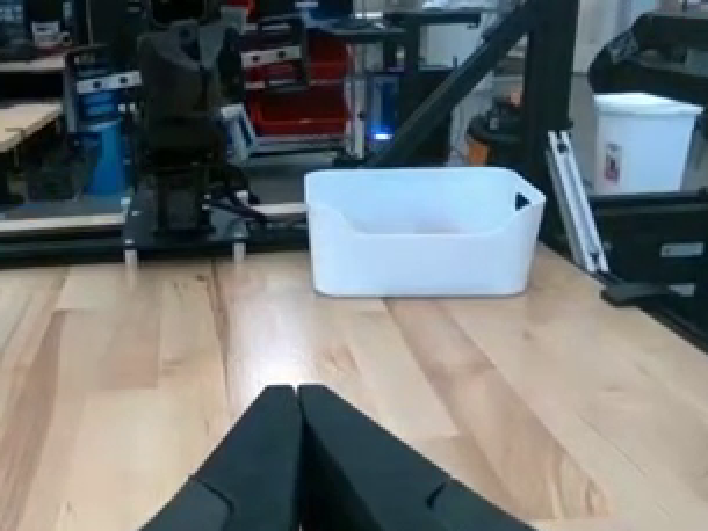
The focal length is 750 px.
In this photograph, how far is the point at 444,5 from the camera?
12.920 ft

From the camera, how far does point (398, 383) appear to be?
50.6cm

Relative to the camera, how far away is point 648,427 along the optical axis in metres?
0.46

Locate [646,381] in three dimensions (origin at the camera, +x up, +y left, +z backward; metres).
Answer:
(-0.076, -0.187, -0.522)

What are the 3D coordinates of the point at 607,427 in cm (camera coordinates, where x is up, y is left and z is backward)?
(-9.6, -14.6, -46.5)

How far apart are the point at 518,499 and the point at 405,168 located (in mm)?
444

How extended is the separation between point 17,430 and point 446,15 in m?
3.73

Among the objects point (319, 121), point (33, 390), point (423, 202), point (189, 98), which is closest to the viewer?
point (33, 390)

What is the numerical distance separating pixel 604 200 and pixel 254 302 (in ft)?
1.41

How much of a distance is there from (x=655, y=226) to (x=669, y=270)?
5.2 centimetres

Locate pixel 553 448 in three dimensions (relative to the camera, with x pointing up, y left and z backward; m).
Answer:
(-0.103, -0.110, -0.441)

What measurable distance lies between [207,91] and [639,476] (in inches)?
14.37

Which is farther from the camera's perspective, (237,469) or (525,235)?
(525,235)

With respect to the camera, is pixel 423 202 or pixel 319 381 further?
pixel 423 202

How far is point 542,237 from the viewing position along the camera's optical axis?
31.37 inches

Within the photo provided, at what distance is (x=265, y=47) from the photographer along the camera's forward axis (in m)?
0.58

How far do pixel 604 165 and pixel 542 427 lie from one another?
133.31 inches

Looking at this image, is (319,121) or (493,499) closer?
(493,499)

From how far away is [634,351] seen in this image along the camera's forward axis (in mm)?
564

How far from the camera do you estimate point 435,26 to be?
157.48 inches

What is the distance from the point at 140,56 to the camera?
542 millimetres

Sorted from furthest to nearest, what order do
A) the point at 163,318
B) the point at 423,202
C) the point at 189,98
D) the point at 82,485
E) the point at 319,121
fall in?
the point at 319,121, the point at 423,202, the point at 163,318, the point at 189,98, the point at 82,485

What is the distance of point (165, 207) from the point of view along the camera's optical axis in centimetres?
73.6
